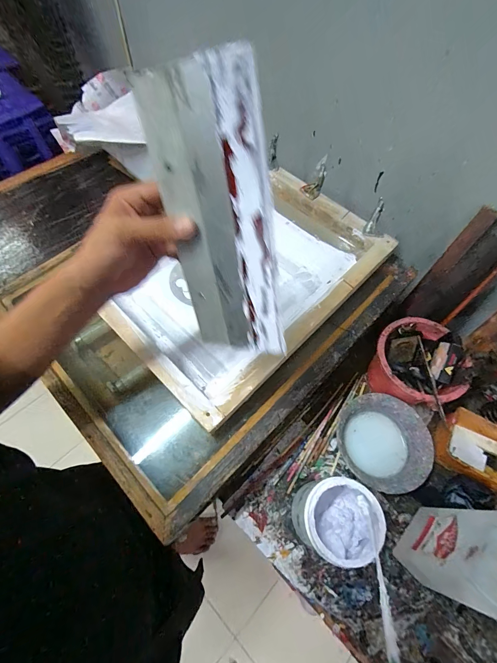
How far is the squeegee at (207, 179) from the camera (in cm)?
27.6
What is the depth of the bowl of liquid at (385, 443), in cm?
54.7
